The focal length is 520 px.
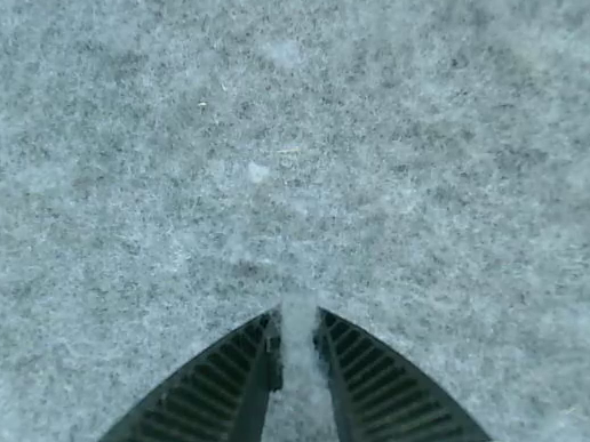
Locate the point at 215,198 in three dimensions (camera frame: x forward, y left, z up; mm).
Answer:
(143, 22, 6)

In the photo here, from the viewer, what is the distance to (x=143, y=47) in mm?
151

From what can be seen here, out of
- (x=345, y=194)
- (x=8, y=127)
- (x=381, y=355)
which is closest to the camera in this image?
(x=381, y=355)

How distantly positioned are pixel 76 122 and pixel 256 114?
0.182 ft

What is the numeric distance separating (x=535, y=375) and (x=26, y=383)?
141 millimetres

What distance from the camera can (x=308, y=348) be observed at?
0.437 feet

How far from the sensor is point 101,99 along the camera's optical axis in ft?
0.50

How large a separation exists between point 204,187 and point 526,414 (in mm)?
100

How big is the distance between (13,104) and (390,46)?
0.372 feet

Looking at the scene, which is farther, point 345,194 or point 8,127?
point 8,127

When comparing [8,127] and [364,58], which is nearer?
[364,58]

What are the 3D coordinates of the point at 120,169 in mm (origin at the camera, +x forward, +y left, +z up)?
(150, 50, 15)

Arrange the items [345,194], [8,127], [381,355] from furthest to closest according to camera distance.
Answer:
[8,127] > [345,194] > [381,355]

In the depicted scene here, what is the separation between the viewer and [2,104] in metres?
0.16

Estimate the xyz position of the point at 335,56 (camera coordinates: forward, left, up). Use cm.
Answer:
(13.7, -1.1, 4.3)

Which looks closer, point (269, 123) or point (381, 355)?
point (381, 355)

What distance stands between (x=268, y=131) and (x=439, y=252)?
5.5 cm

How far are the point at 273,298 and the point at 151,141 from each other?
5.7 centimetres

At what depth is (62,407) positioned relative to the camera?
0.493 feet

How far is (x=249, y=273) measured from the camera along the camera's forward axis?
0.455 ft

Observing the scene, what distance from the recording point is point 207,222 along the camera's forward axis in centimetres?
14.3

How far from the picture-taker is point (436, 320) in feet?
0.41

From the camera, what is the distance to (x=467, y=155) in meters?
0.13
